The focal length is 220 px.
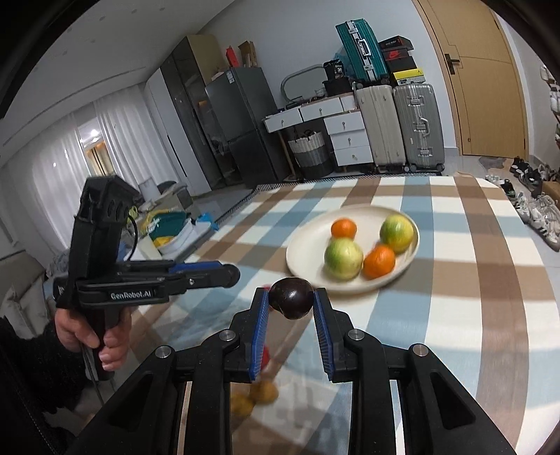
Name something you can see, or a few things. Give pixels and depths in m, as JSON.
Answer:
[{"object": "plate", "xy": [304, 252], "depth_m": 0.340}]

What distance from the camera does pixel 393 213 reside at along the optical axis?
320mm

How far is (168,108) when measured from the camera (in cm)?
243.7

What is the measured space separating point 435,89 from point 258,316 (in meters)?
2.34

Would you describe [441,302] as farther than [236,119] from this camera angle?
No

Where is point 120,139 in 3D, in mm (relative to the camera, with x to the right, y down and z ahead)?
(-2720, -1657, 2336)

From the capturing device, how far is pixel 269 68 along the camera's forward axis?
6.215ft

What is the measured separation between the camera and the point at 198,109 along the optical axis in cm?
226.5

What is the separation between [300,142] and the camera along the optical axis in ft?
6.15

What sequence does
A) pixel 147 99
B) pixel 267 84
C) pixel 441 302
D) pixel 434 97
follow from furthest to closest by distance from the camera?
pixel 147 99 → pixel 267 84 → pixel 434 97 → pixel 441 302

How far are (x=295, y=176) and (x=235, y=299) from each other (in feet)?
7.00

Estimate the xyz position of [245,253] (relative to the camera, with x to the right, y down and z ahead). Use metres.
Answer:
(-0.087, 0.021, 0.417)

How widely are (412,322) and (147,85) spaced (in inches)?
167.79

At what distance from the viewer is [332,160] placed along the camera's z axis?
2.02 m

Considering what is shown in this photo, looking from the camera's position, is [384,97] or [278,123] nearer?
[384,97]

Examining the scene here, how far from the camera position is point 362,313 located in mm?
221

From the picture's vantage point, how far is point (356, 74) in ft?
4.28

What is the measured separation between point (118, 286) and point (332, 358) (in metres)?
0.14
